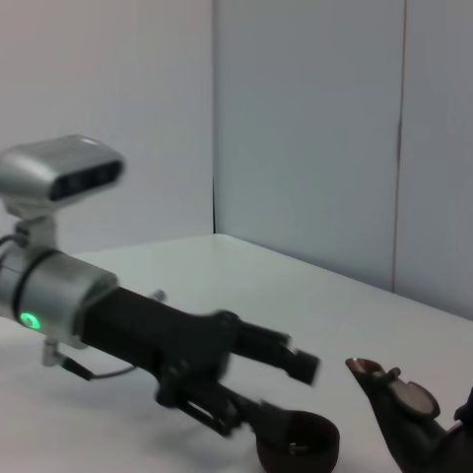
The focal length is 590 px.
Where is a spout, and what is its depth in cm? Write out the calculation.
Location: (405, 408)
Endpoints: (377, 418), (429, 392)
Apparent span = √((429 − 377)² + (418 − 392)²) = 58 px
Physical span ≈ 2.8 cm
Depth = focal length × physical span / apparent span = 590 × 2.8 / 58 = 28.5 cm
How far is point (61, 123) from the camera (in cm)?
85.7
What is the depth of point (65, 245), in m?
0.901
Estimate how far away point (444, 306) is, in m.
0.663
